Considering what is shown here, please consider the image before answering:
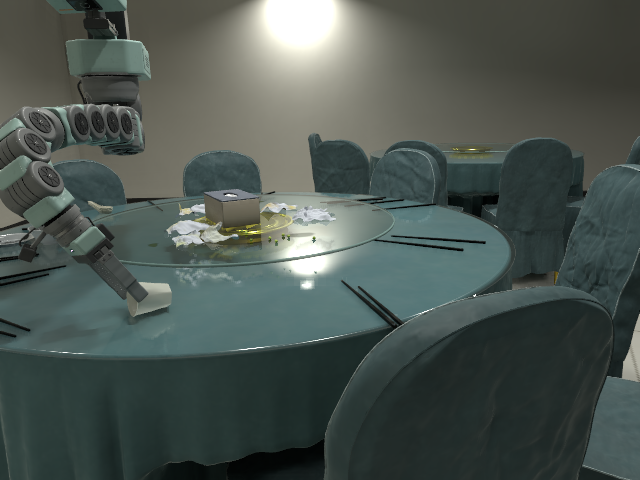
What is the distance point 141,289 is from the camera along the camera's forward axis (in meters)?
0.93

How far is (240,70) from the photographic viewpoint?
19.635 feet

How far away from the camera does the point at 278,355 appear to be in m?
0.83

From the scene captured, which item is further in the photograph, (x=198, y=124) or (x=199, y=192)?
(x=198, y=124)

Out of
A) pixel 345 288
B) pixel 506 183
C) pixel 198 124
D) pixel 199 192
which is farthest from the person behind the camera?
pixel 198 124

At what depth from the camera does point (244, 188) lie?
2667 millimetres

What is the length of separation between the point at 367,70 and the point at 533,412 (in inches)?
226.21

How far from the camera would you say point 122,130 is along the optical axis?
120.6cm

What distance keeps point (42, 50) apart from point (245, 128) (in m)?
2.35

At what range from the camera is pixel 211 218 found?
1576 mm

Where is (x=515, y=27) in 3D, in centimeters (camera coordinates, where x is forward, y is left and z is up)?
(570.6, -219.8, 238.9)

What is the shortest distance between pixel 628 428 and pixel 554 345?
717mm

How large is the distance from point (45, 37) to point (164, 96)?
1377 mm

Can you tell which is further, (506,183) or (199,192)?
(506,183)

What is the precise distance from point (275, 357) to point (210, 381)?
110 millimetres

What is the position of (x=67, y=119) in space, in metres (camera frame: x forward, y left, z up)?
(1.002, 0.499, 0.238)

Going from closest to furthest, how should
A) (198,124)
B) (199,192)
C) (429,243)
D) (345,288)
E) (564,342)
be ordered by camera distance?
1. (564,342)
2. (345,288)
3. (429,243)
4. (199,192)
5. (198,124)

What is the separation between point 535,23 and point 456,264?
18.074 feet

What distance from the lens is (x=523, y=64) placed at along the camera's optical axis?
5.80 m

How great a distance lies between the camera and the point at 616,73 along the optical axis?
18.926ft

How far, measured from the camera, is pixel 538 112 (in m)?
5.92

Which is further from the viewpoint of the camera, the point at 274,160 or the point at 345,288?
the point at 274,160

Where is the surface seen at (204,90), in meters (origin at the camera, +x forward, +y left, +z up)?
(6.065, 1.380, 1.787)
